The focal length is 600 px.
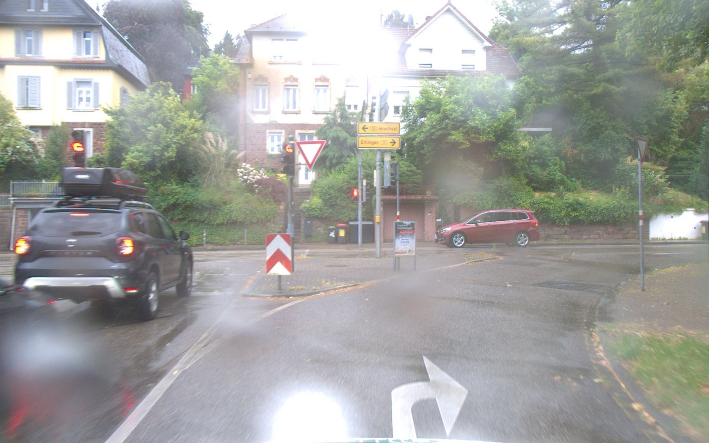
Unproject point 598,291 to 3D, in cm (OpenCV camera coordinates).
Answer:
(470, 138, 1178)

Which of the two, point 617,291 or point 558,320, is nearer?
point 558,320

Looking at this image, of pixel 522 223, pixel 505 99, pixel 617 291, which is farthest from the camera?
pixel 505 99

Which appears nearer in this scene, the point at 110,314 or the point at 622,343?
the point at 622,343

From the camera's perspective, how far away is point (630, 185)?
36.1 meters

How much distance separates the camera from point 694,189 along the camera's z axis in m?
39.5

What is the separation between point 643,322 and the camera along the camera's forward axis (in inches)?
312

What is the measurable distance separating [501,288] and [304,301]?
3.94 m

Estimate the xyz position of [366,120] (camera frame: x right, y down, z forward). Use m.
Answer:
(0.21, -3.07, 19.63)

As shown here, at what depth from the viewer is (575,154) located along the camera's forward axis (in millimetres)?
37725

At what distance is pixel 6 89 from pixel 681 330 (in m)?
43.8

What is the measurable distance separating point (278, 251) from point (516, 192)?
24.3m

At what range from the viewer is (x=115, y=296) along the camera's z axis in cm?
809

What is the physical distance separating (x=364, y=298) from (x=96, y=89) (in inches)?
1414

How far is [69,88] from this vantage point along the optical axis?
40151mm

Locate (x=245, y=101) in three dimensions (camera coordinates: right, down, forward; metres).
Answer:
(-7.93, -7.63, 41.02)

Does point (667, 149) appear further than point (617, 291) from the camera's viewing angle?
Yes

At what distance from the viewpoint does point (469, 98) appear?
3482 centimetres

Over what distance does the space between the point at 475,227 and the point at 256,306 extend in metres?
17.4

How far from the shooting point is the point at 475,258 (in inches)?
706

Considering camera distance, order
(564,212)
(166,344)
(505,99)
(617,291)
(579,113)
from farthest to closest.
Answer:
(579,113) → (505,99) → (564,212) → (617,291) → (166,344)

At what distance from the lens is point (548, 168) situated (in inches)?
1462

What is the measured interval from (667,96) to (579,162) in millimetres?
13177
